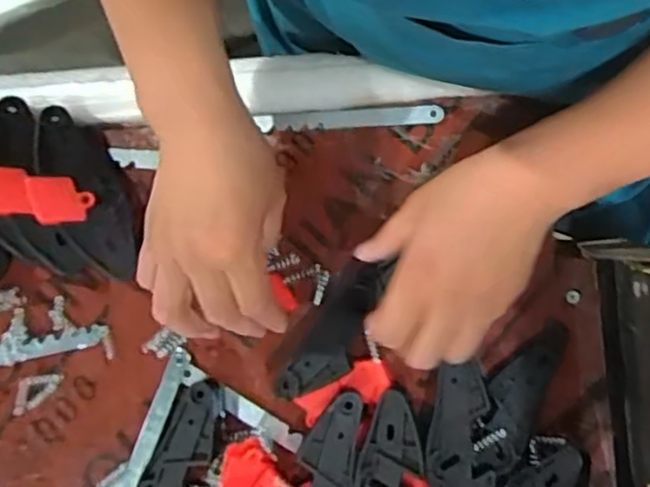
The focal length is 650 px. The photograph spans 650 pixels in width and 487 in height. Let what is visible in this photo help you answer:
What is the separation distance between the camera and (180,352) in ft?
1.648

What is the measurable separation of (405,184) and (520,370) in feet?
0.475

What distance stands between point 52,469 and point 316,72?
31.5 cm

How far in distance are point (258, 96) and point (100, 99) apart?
0.373ft

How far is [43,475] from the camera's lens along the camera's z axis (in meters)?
0.536

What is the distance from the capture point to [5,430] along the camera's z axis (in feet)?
1.774

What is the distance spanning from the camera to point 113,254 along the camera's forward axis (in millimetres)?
497

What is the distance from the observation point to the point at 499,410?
43.5cm

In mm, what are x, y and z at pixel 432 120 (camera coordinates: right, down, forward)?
(75, -86, 450)

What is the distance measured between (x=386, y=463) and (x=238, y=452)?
0.091m

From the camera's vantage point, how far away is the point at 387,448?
445 mm

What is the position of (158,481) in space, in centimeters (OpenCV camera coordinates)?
(-9.4, 14.4, 49.8)

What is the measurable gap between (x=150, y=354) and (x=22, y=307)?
99 mm

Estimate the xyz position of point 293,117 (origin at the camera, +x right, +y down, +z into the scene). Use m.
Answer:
(-0.019, -0.091, 0.480)

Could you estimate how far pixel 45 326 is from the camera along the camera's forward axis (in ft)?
1.742

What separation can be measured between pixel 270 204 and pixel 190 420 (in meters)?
0.160

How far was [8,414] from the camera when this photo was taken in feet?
1.782

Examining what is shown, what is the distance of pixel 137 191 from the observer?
0.510 metres
